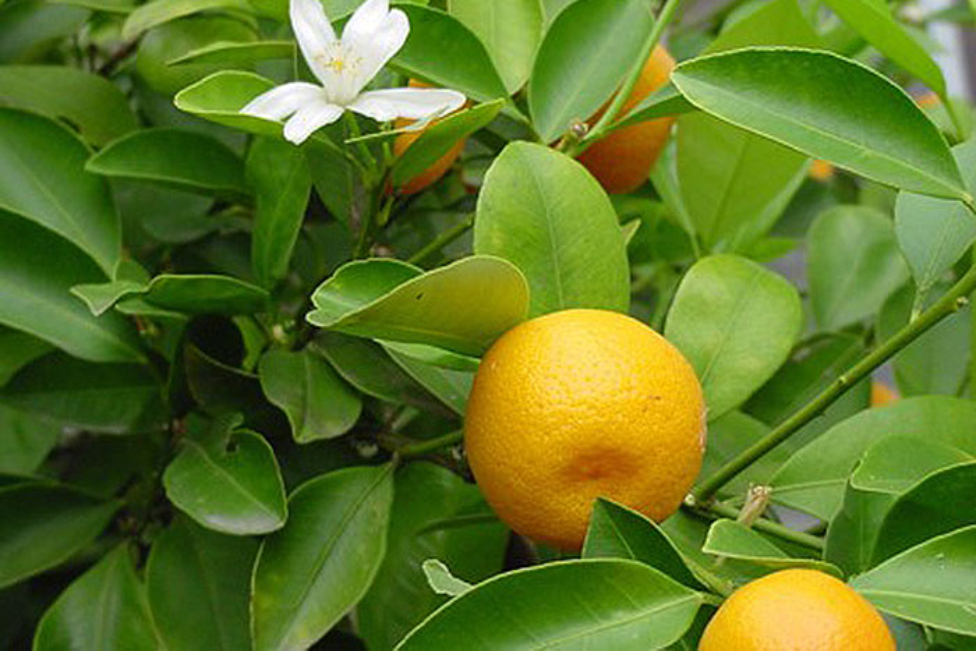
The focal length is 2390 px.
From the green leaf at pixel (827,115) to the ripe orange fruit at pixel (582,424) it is 2.8in.
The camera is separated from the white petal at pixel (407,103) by 17.1in.
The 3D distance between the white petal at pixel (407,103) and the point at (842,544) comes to 4.4in.
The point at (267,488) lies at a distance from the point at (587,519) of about 2.8in.
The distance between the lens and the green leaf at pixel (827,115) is 16.6in.
